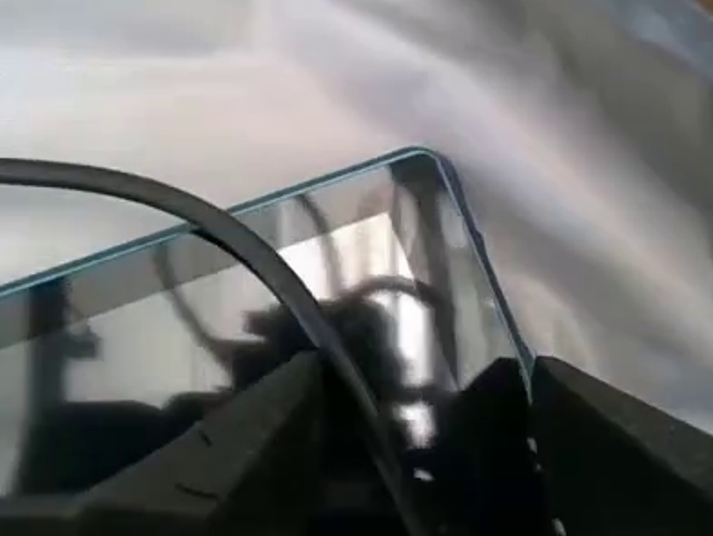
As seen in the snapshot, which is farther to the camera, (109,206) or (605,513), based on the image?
(109,206)

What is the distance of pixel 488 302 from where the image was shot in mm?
121

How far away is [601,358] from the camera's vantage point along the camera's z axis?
12.3cm

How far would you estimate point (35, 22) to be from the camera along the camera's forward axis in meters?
0.116

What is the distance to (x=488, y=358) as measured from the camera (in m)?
0.119

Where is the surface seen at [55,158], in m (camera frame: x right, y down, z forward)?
(-0.058, -0.021, 0.115)

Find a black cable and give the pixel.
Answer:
(160, 200)

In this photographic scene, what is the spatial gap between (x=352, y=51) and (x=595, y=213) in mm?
62

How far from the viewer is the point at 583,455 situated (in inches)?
3.25

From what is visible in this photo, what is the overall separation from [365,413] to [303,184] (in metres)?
0.047

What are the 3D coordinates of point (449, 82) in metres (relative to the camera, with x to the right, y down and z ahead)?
(0.020, -0.040, 0.127)

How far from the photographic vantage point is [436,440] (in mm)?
114

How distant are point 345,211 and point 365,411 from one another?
0.040 metres

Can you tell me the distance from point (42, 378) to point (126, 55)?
65 millimetres

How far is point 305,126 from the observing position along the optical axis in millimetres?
124

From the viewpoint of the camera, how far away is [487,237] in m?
0.124

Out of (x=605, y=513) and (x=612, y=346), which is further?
(x=612, y=346)

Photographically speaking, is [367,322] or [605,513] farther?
[367,322]
